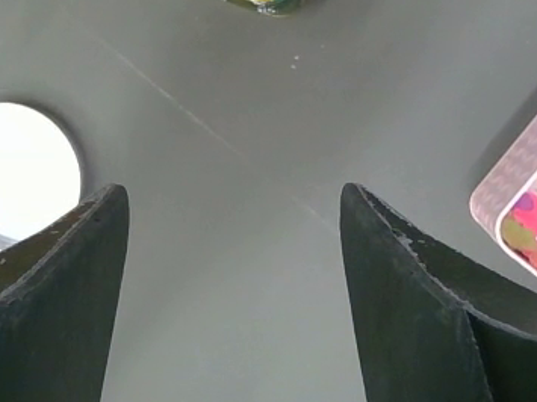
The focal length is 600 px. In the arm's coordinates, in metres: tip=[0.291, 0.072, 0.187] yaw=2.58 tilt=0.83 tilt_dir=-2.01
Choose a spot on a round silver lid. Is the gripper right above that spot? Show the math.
Round silver lid: pixel (11, 177)
Where the gripper would land: (279, 139)
Offset right in the image: about -0.156 m
Offset up in the image: about -0.024 m
Image right, in the arm's axes = (cos(yaw), sin(yaw)) = (cos(2.58), sin(2.58)) = (-0.846, 0.533)
Image up, in the arm's axes = (-sin(yaw), cos(yaw)) = (-0.533, -0.846)
Move = offset right * image right + offset up * image up = -0.156 * (-0.846, 0.533) + (-0.024) * (-0.533, -0.846) = (0.145, -0.063) m
New position = tip + move = (0.291, 0.072) + (0.145, -0.063) = (0.436, 0.009) m
Distance to move = sqrt(0.145^2 + (-0.063)^2) = 0.158 m
Lined up (within 0.02 m)? 0.158 >= 0.02, so no
